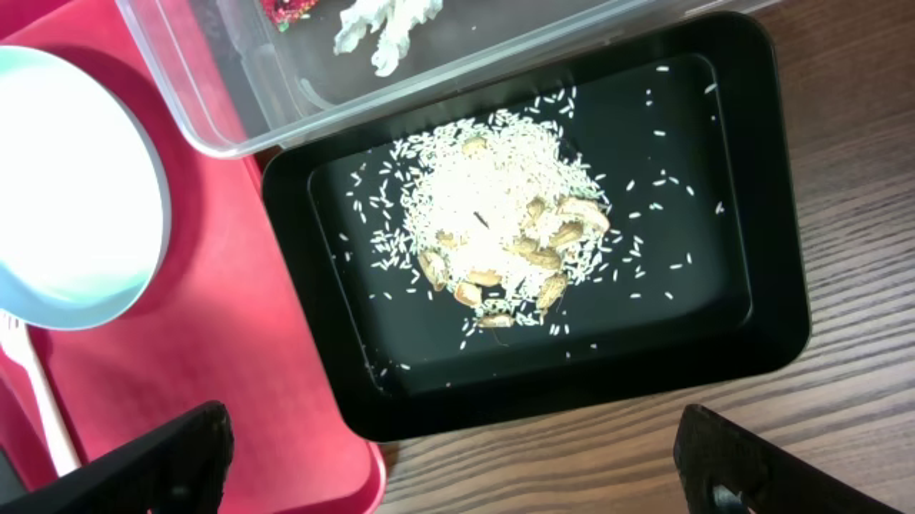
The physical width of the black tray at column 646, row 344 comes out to 27.1 centimetres.
